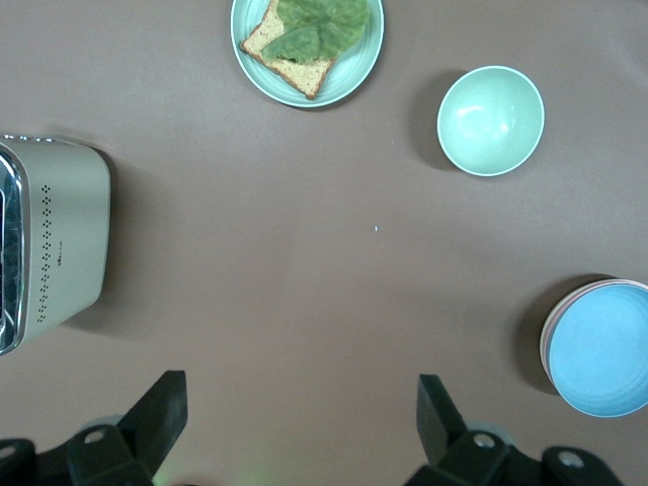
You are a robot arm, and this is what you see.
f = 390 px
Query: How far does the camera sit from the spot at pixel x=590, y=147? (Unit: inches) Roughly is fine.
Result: ~22 inches.
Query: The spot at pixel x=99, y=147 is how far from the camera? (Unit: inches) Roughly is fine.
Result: ~22 inches.
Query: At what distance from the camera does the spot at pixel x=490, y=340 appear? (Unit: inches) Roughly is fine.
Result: ~24 inches.
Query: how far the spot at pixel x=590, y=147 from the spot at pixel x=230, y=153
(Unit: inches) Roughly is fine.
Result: ~20 inches.
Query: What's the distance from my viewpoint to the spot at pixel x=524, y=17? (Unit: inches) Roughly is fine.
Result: ~20 inches.
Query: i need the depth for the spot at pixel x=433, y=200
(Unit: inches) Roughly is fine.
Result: ~22 inches.
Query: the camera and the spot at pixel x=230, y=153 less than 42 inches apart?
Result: Yes.
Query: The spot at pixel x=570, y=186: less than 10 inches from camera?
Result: No.
